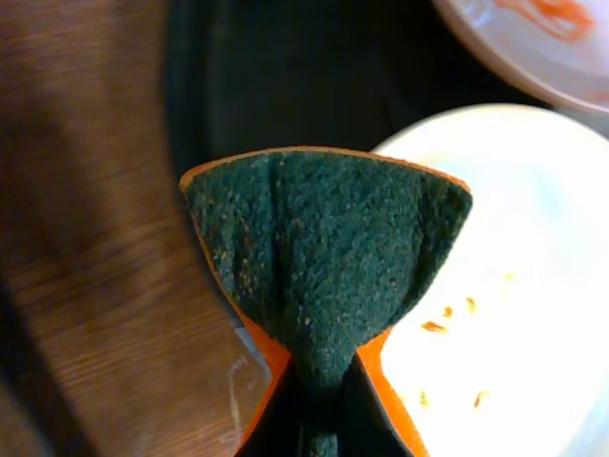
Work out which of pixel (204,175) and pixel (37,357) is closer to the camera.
pixel (204,175)
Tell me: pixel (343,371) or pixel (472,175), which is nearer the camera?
pixel (343,371)
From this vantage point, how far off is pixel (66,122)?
0.165 metres
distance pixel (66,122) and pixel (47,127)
0.007 metres
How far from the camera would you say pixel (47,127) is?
0.164 metres
